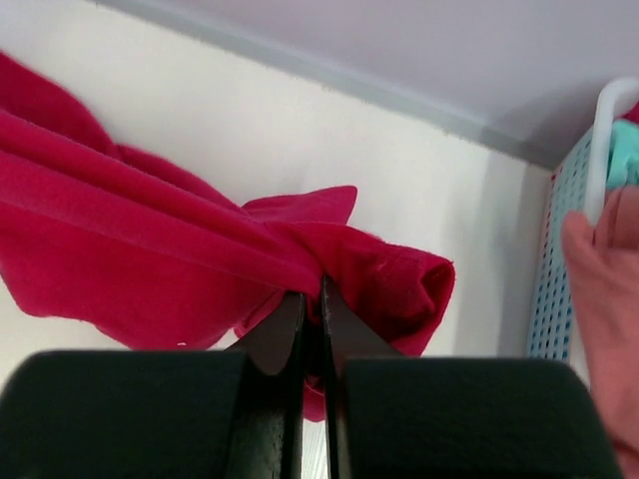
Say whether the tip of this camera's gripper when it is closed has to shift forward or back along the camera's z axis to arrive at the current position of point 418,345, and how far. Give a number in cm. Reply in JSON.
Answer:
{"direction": "back", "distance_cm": 2.2}

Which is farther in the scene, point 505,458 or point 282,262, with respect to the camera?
point 282,262

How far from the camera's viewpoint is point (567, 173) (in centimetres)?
34.5

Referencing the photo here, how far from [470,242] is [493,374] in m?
0.35

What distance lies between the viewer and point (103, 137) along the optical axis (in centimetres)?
32.1

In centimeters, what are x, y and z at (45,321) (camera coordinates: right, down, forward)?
(-20.2, 6.1, 28.4)

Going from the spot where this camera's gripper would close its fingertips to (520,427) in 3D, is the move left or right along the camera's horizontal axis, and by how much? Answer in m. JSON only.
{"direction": "right", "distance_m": 0.018}

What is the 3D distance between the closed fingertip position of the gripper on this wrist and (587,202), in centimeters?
23.1

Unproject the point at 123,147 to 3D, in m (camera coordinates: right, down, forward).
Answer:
(-0.166, -0.077, 0.327)

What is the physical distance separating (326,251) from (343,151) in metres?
0.25

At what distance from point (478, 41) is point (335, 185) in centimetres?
16.9

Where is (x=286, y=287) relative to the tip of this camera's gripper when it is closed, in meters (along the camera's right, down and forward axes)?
(-0.009, -0.002, -0.021)

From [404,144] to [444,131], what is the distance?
0.05 meters

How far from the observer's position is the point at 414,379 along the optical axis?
32 mm

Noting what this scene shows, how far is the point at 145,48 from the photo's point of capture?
0.36m

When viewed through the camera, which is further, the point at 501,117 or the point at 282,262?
the point at 501,117

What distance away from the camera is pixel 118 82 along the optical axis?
1.143 feet

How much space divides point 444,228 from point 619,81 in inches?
7.05

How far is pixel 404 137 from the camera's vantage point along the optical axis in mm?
385

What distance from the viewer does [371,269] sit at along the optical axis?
134 millimetres

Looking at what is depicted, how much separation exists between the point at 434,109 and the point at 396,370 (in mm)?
414

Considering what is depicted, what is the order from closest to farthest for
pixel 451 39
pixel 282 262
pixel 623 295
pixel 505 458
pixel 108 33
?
1. pixel 505 458
2. pixel 282 262
3. pixel 623 295
4. pixel 451 39
5. pixel 108 33

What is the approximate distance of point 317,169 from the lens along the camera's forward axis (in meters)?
0.36

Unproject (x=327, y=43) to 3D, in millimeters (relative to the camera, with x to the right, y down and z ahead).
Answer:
(7, -187, 372)

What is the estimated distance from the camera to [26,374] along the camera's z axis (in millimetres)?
33

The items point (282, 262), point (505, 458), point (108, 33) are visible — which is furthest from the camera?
point (108, 33)

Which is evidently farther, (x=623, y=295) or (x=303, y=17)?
(x=303, y=17)
